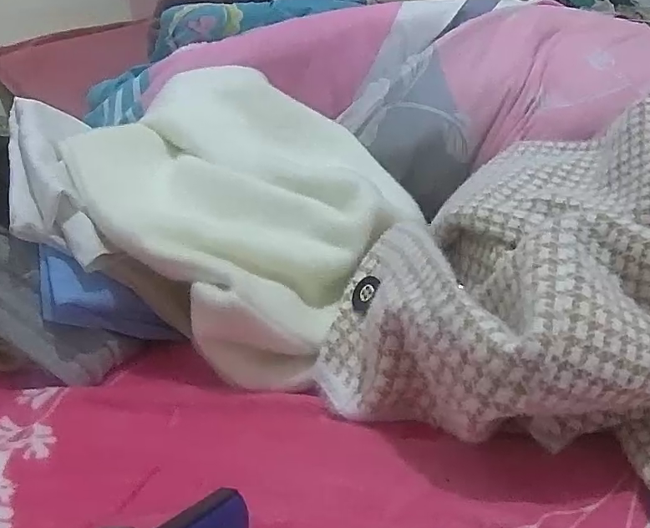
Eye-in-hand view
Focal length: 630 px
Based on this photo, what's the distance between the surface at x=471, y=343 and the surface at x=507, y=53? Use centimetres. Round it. 47 centimetres
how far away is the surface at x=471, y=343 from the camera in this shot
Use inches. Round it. 14 inches
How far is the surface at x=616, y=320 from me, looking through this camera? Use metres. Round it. 0.34 metres
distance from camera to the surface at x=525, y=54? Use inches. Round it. 27 inches
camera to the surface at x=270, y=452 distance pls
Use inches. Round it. 16 inches
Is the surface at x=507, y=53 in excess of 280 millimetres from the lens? yes
